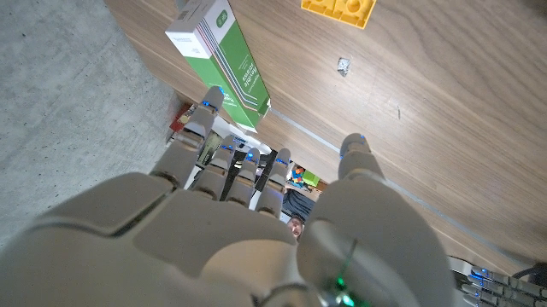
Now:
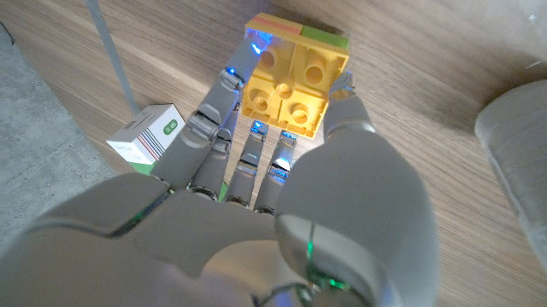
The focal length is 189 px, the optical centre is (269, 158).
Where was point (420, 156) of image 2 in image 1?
[491, 53]
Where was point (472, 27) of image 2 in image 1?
out of view
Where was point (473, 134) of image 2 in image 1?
out of view
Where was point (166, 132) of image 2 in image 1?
[218, 24]
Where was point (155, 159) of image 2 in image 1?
[211, 53]
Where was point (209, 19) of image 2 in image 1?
out of view
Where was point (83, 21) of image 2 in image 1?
out of view
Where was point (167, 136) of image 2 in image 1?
[219, 28]
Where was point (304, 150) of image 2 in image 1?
[360, 47]
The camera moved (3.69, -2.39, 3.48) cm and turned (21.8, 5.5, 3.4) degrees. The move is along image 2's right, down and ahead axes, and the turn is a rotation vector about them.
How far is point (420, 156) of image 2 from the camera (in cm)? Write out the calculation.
In image 1: (491, 53)
Lens distortion: small, but non-square pixels can throw off triangulation
Depth by eye ≈ 17.7 cm
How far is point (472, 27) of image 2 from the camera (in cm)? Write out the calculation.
In image 1: out of view, so can't triangulate
Depth by eye ≈ 10.9 cm
